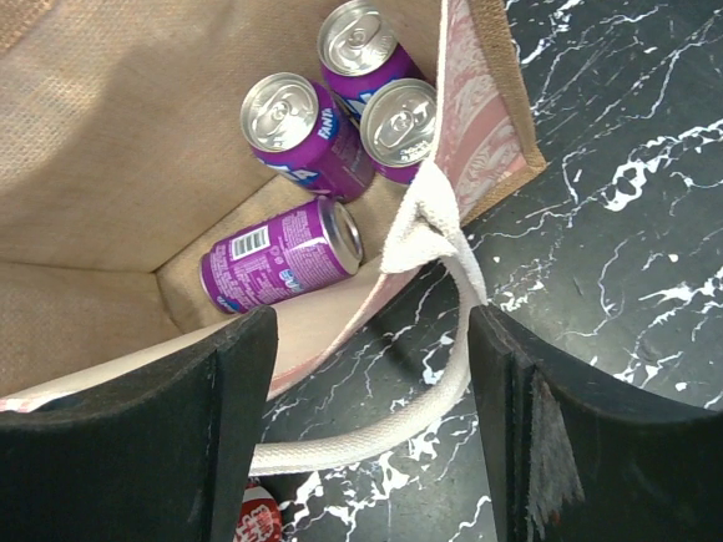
Operator: Check the distance from my fingertips to the bag near 131,61. (Unit: cm) A rough figure will do.
Robot: approx 22 centimetres
Operator: Looking at the image, how far left or right of the fingertips is the purple can near 294,126 in cm? A rough figure will do.
Robot: 6 centimetres to the left, roughly.
Operator: How far must you still advance to be level with the purple can near 294,126 in cm? A rough figure will do.
Robot: About 18 centimetres.
